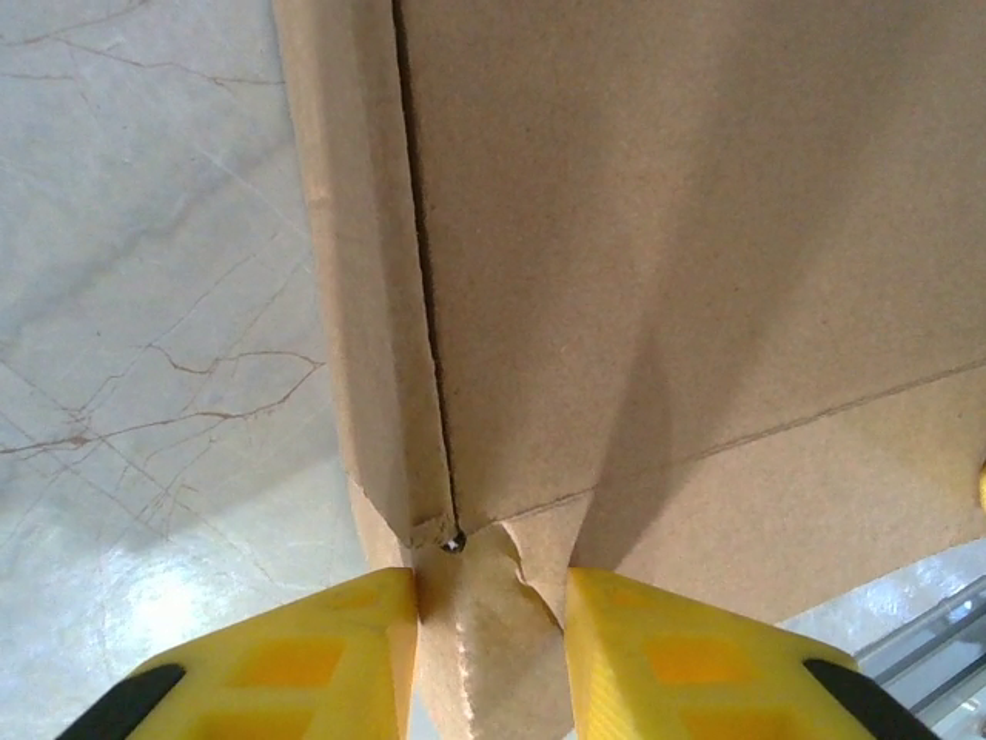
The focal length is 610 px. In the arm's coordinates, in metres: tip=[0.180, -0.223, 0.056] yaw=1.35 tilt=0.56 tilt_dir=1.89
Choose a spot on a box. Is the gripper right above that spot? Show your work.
Box: at (647, 262)
Going straight down, the gripper lands at: (489, 601)
Error right in the image ~ 0.019 m
Error up in the image ~ 0.050 m
Image right, in the arm's axes = (cos(yaw), sin(yaw)) = (cos(1.35), sin(1.35)) = (0.219, 0.976)
Image up, in the arm's axes = (-sin(yaw), cos(yaw)) = (-0.976, 0.219)
Move = error right * image right + error up * image up = 0.019 * (0.219, 0.976) + 0.050 * (-0.976, 0.219) = (-0.045, 0.029) m
Goal = tip + move = (0.180, -0.223) + (-0.045, 0.029) = (0.135, -0.194) m
Distance to move = sqrt((-0.045)**2 + 0.029**2) = 0.054 m
Lined up (within 0.02 m)? 0.054 >= 0.02, so no
